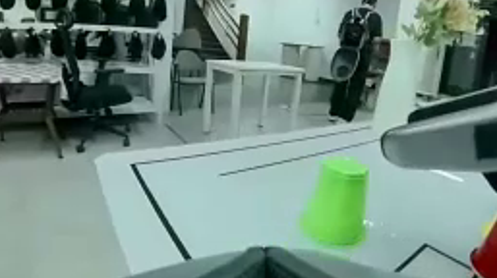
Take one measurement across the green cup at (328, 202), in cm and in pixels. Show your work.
True span ≈ 5.9 cm
Endpoints: (307, 201), (365, 204)
Span in the image = sqrt((365 - 307)^2 + (204 - 201)^2) = 58 px
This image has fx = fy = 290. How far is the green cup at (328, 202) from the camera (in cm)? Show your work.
Distance = focal length * true span / span in the image = 290 * 5.9 / 58 = 29.5 cm
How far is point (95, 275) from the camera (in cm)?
106.2
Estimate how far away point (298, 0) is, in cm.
505.0
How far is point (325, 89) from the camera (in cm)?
516.6
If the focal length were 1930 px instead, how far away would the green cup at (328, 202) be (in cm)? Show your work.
Distance = focal length * true span / span in the image = 1930 * 5.9 / 58 = 196.3 cm
